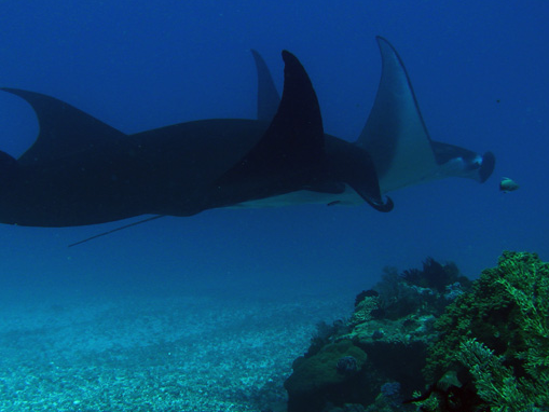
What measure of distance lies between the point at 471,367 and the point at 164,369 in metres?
7.38

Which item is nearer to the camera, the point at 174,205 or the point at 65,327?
the point at 174,205

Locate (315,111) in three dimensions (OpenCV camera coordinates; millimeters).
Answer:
(338, -830, 3558)

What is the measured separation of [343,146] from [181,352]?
798 centimetres

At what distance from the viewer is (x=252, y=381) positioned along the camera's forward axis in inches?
302

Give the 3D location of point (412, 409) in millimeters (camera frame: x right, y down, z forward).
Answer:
(1488, 2242, 4862)

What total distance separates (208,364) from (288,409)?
3463 mm

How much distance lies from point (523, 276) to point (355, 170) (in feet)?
5.93

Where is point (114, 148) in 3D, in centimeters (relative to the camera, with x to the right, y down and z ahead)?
(-154, -56, 366)

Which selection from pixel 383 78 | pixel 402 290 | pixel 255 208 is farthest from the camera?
pixel 402 290

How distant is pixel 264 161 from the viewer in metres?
3.78

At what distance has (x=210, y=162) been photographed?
392cm

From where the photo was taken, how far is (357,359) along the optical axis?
5.91 meters

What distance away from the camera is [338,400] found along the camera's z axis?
5767mm

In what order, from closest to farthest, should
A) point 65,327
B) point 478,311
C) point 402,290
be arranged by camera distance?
point 478,311 < point 402,290 < point 65,327

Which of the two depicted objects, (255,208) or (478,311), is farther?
(255,208)

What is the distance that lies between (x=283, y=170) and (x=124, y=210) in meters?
1.58

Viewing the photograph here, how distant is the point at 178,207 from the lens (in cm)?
391

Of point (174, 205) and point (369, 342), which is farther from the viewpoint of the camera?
point (369, 342)

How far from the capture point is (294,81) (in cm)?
336

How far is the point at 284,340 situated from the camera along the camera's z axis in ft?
35.3

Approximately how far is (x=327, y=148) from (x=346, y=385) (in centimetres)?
334

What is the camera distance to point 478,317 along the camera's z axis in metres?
4.36
